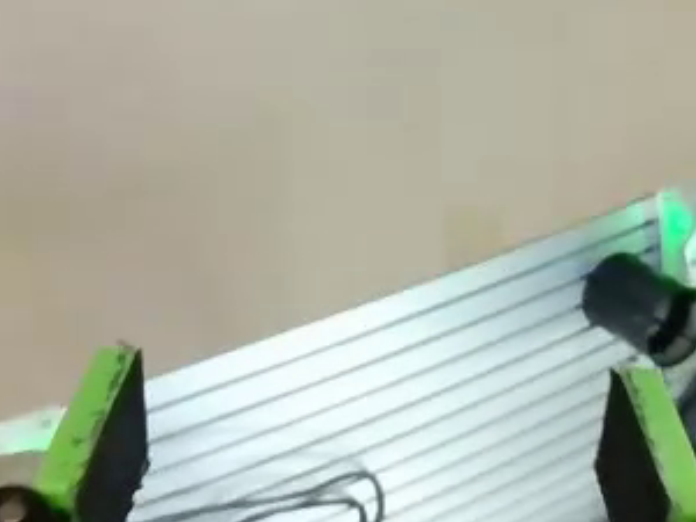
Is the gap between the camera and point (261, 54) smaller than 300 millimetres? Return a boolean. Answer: false
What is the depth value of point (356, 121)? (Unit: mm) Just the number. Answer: 495
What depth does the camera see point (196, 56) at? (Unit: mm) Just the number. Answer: 445
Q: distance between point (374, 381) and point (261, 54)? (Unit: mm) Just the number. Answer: 373
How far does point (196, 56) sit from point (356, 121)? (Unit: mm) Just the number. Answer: 105
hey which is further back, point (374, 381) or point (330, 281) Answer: point (374, 381)
